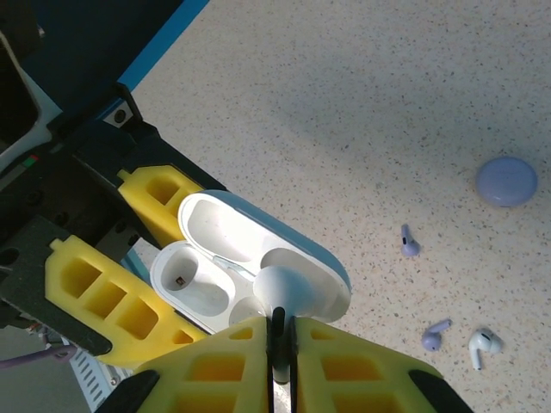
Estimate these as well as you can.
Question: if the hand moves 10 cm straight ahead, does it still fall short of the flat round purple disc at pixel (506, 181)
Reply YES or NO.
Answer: YES

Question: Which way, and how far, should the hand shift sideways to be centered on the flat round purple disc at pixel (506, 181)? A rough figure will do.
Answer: 0.21 m to the right

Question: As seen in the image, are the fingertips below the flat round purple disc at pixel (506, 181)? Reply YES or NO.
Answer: YES

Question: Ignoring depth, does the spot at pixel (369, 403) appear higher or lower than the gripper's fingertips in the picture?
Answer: lower

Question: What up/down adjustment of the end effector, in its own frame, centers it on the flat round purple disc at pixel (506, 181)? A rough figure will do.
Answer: 0.04 m down

